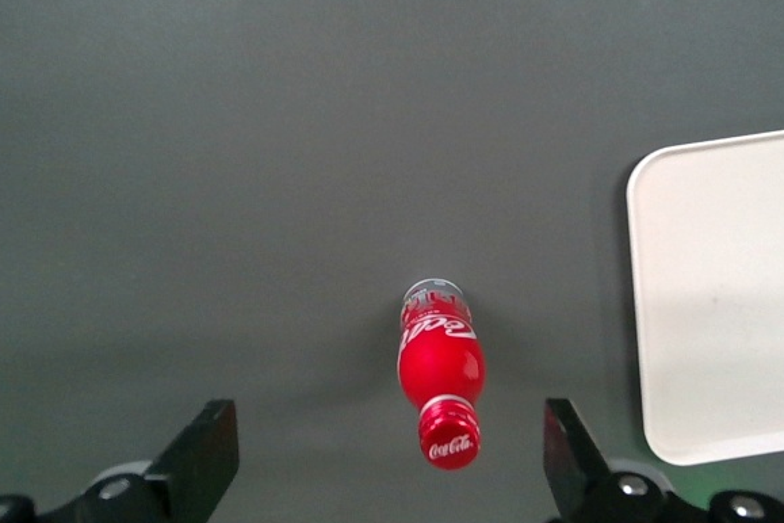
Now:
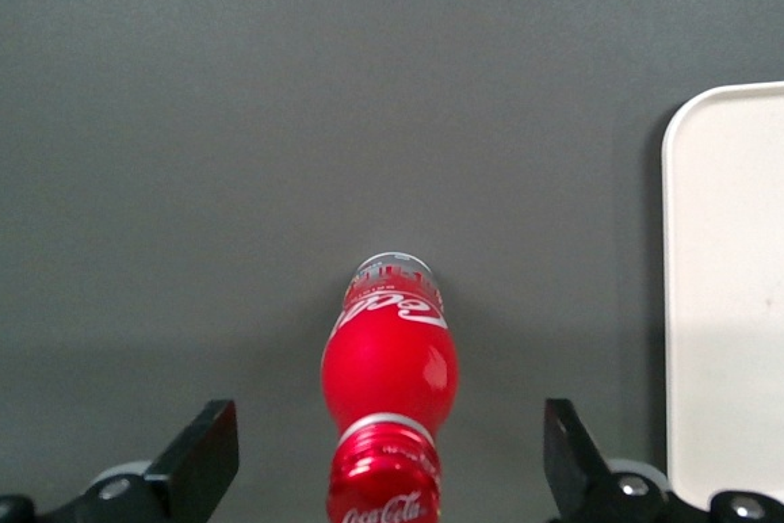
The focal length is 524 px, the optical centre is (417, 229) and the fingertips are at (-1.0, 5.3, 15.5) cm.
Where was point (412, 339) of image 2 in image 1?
[455, 348]
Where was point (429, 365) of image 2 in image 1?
[467, 364]
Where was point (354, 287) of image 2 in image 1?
[408, 309]
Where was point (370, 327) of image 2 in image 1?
[428, 342]
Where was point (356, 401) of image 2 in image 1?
[427, 389]
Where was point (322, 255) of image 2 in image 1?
[379, 281]
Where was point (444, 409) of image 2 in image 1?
[477, 393]
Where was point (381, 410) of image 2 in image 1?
[442, 393]
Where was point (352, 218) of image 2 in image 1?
[400, 254]
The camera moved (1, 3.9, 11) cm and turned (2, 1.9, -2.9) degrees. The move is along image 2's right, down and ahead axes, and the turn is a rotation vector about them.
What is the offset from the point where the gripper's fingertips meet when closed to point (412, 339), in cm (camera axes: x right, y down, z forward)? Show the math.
Same point in image 1: (455, 348)
Lens distortion: small
Without the rotation = (455, 348) rotated by (-2, -1.9, 2.9) degrees = (431, 369)
Parallax in y = 369 − 339 = 30 px
Pixels from centre = 369 − 229 = 140 px
Depth = (focal length × move down − pixels from centre × move ahead) ÷ parallax = (524 × 3.9 − 140 × 11) ÷ 30 = (2043.6 − 1540) ÷ 30 = 503.6 ÷ 30 = 16.8 cm
Right of the camera = (x − centre x) × depth ÷ focal length = (412 − 417) × 16.8 ÷ 524 = -0.2 cm
Down from the camera = (y − centre y) × depth ÷ focal length = (339 − 229) × 16.8 ÷ 524 = 3.5 cm
From the fingertips = (right, down, depth) − fingertips = (-0.2, 3.5, 16.8) − (-1.0, 5.3, 15.5) = (0.8, -1.8, 1.3) cm
Would closing now pinch that exact spot? maybe
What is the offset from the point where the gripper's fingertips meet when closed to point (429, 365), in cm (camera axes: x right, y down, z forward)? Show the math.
Same point in image 1: (467, 364)
Lens distortion: small
Without the rotation = (467, 364) rotated by (-2, -1.9, 2.9) degrees = (443, 385)
Parallax in y = 385 − 365 = 20 px
Pixels from centre = 385 − 229 = 156 px
Depth = (focal length × move down − pixels from centre × move ahead) ÷ parallax = (524 × 3.9 − 156 × 11) ÷ 20 = (2043.6 − 1716) ÷ 20 = 327.6 ÷ 20 = 16.4 cm
Right of the camera = (x − centre x) × depth ÷ focal length = (429 − 417) × 16.4 ÷ 524 = 0.4 cm
Down from the camera = (y − centre y) × depth ÷ focal length = (365 − 229) × 16.4 ÷ 524 = 4.3 cm
From the fingertips = (right, down, depth) − fingertips = (0.4, 4.3, 16.4) − (-1.0, 5.3, 15.5) = (1.4, -1.0, 0.9) cm
Would closing now pinch that exact spot? maybe
